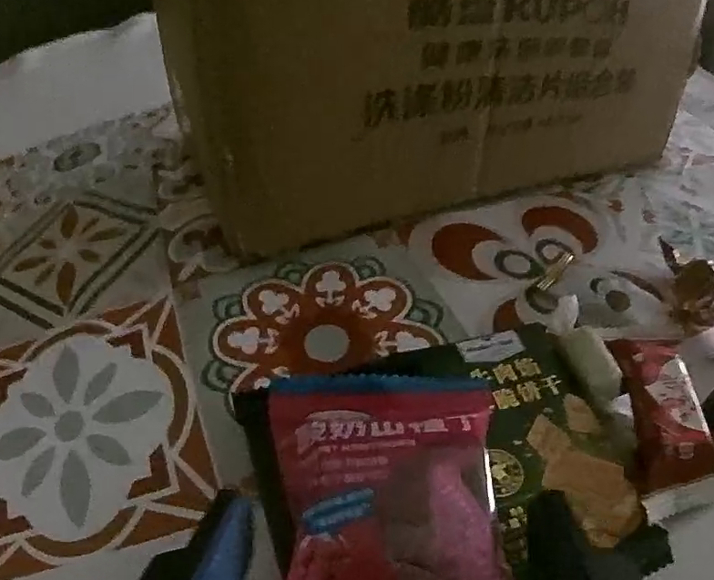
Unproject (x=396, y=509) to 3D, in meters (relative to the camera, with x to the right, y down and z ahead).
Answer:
(0.008, 0.046, 0.111)

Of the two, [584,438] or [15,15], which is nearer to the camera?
[584,438]

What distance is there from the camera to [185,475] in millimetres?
150

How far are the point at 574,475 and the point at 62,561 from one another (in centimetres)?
14.4

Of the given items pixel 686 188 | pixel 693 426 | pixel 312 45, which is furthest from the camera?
pixel 686 188

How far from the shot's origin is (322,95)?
175mm

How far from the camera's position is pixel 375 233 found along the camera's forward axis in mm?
227

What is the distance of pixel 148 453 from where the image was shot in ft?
0.509

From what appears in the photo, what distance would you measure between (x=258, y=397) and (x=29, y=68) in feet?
1.664

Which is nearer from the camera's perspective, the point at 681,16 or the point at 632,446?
the point at 632,446

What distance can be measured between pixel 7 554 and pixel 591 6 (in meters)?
0.277

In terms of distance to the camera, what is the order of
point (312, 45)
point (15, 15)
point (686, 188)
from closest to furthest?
point (312, 45)
point (686, 188)
point (15, 15)

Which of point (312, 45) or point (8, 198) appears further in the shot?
point (8, 198)

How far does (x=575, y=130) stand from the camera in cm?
23.0

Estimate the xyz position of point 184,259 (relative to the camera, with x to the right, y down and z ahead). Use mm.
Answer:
(-70, -13, 221)

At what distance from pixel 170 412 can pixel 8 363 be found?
7.8cm

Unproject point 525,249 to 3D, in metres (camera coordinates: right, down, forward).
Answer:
(0.068, -0.017, 0.219)

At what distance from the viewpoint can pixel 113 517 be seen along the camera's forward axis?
5.49 inches

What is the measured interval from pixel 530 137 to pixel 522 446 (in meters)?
0.138

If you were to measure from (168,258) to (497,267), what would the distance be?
0.433 ft

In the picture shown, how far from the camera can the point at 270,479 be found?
0.141m

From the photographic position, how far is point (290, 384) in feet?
0.471

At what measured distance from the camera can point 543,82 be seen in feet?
0.674
